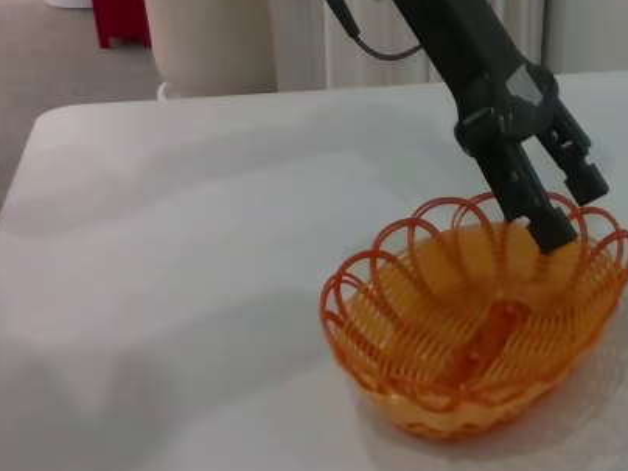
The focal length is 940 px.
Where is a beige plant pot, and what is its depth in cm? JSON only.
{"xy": [210, 0], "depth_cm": 174.3}
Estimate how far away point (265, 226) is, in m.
0.549
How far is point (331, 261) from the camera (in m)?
0.513
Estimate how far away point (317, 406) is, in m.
0.410
